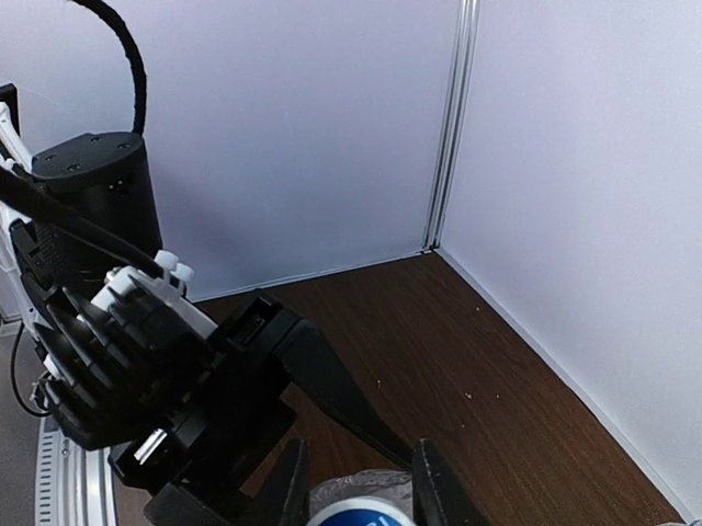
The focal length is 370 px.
Which is the closer of the two, the spot at pixel (263, 231) or the spot at pixel (326, 449)? Tell me briefly.
Answer:
The spot at pixel (326, 449) is closer.
Of the spot at pixel (92, 346) and the spot at pixel (338, 320), which sits deeper in the scene? Tell me briefly.
Answer:
The spot at pixel (338, 320), by depth.
Please determine how far apart the spot at pixel (235, 152) and the spot at pixel (421, 256) are. Tell me briefly.
Answer:
approx 0.458m
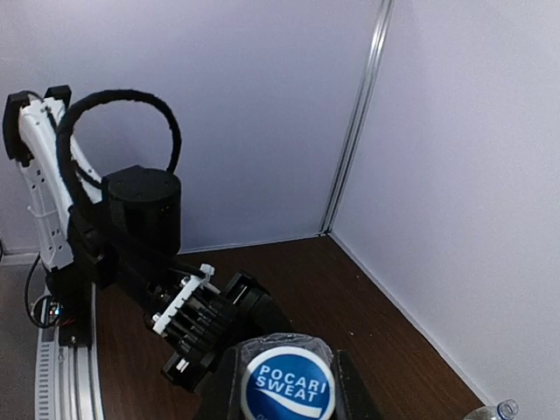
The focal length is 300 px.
Which is the closer of the two, the spot at pixel (400, 16) or the spot at pixel (318, 377)? Tell me briefly.
Answer:
The spot at pixel (318, 377) is closer.
Please determine how far apart the spot at pixel (521, 147) and the spot at pixel (520, 369) are. Tell me briefly.
Answer:
approx 0.463m
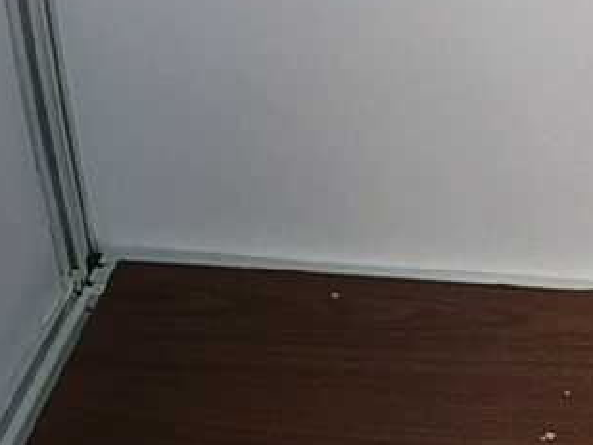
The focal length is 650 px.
Which is the closer of the two, the spot at pixel (142, 45) or the spot at pixel (144, 208)? Tell me briefly.
Answer:
The spot at pixel (142, 45) is closer.
Please determine how far apart the spot at pixel (219, 394) and the spot at pixel (144, 208) are. Tell me briefly.
Answer:
approx 0.222m
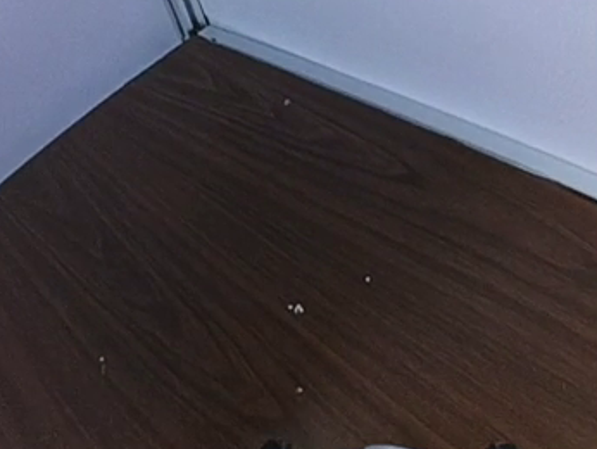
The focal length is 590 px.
Which is the closer of the two, the spot at pixel (175, 90) or the spot at pixel (427, 177)? Tell me briefly.
Answer:
The spot at pixel (427, 177) is closer.
Please determine how far apart the spot at pixel (477, 206) and the spot at pixel (175, 285) are. Tell me briefly.
Answer:
approx 0.216m
